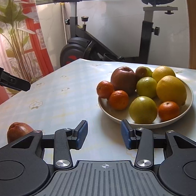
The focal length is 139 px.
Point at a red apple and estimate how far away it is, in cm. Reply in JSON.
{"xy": [123, 79], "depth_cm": 28.5}
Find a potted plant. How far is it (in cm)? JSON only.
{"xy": [13, 22], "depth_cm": 62.8}
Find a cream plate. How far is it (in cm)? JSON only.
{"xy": [188, 98], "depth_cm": 23.2}
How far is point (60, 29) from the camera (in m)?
1.293
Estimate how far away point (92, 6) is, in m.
1.108
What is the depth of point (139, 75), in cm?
29.0
